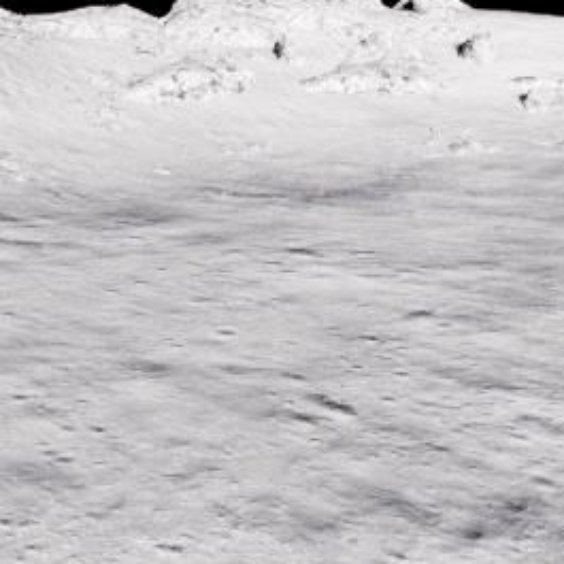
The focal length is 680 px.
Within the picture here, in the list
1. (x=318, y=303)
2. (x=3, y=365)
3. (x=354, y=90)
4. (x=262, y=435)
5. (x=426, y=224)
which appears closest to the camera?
(x=262, y=435)

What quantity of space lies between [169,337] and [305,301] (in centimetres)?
480

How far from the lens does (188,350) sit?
647 inches

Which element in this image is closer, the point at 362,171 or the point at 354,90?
the point at 362,171

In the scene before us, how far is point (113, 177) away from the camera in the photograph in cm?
3308

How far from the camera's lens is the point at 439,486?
43.3ft

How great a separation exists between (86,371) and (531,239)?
19.2m

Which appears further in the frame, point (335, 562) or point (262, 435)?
point (262, 435)

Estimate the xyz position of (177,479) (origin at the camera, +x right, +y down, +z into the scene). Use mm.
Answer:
(-1849, 3328, 11884)

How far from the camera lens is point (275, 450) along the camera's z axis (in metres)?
13.2

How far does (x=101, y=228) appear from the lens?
2512 cm

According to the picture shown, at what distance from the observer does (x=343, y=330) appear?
1861 cm

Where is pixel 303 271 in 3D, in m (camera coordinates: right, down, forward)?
(0.56, -0.43, 22.47)

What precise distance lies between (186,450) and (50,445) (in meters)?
2.47

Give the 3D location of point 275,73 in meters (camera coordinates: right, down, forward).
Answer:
(-0.70, -17.62, 56.28)

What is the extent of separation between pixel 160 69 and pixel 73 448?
43.4 metres

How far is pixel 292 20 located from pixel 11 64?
33.0 meters

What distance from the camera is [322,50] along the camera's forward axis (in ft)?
207

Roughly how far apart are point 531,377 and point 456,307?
12.3 ft

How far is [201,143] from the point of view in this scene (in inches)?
1643

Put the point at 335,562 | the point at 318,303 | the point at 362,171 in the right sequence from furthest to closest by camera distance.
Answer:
the point at 362,171 → the point at 318,303 → the point at 335,562

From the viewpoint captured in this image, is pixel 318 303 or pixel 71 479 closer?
pixel 71 479

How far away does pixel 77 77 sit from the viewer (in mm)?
45641
